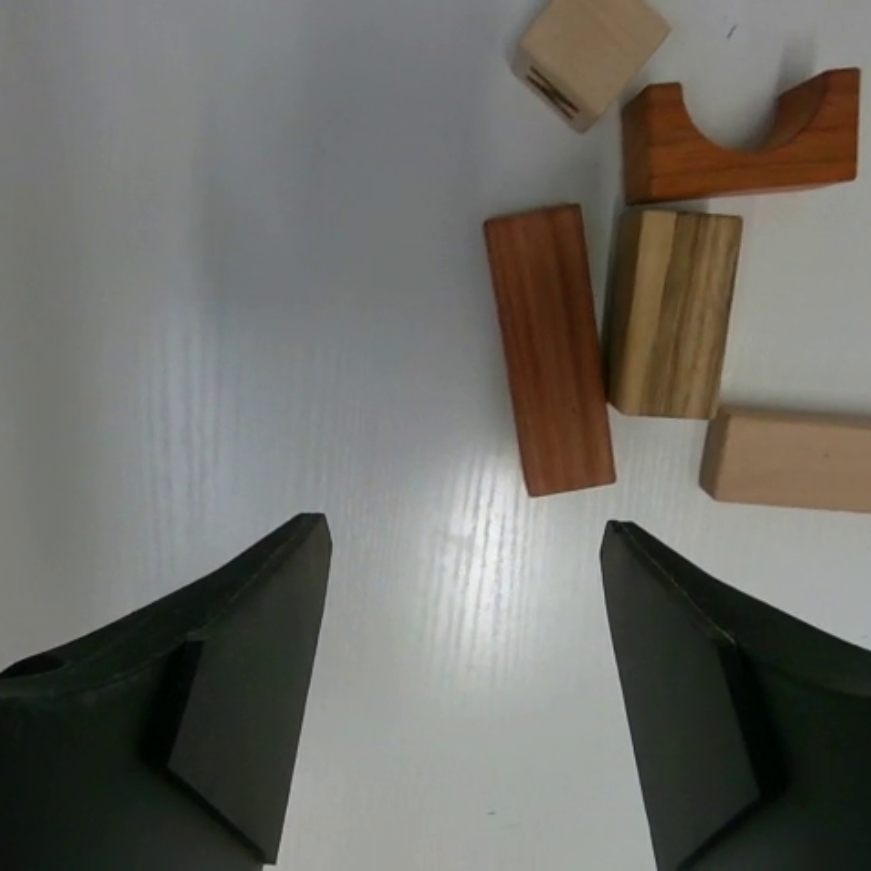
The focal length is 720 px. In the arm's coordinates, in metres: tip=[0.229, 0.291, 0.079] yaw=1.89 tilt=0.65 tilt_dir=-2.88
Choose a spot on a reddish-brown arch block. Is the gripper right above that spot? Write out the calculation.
Reddish-brown arch block: at (809, 150)
Spot straight below the gripper: (448, 447)
Offset right in the image ≈ 0.100 m
Offset up in the image ≈ 0.090 m
Image right, in the arm's axes = (cos(yaw), sin(yaw)) = (cos(1.89), sin(1.89)) = (-0.314, 0.949)
Image up, in the arm's axes = (-sin(yaw), cos(yaw)) = (-0.949, -0.314)
Move = offset right × image right + offset up × image up = 0.100 × (-0.314, 0.949) + 0.090 × (-0.949, -0.314) = (-0.117, 0.067) m
New position = tip + move = (0.229, 0.291) + (-0.117, 0.067) = (0.112, 0.358) m
Length of the move = √((-0.117)² + 0.067²) = 0.135 m
Lined up (within 0.02 m)? 0.135 ≥ 0.02, so no
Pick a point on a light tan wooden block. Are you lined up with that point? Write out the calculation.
Light tan wooden block: at (769, 459)
Spot straight below the gripper: (448, 447)
Offset right in the image ≈ 0.105 m
Offset up in the image ≈ -0.002 m
Image right, in the arm's axes = (cos(yaw), sin(yaw)) = (cos(1.89), sin(1.89)) = (-0.314, 0.949)
Image up, in the arm's axes = (-sin(yaw), cos(yaw)) = (-0.949, -0.314)
Move = offset right × image right + offset up × image up = 0.105 × (-0.314, 0.949) + (-0.002) × (-0.949, -0.314) = (-0.031, 0.100) m
New position = tip + move = (0.229, 0.291) + (-0.031, 0.100) = (0.198, 0.391) m
Length of the move = √((-0.031)² + 0.100²) = 0.105 m
Lined up (within 0.02 m)? 0.105 ≥ 0.02, so no
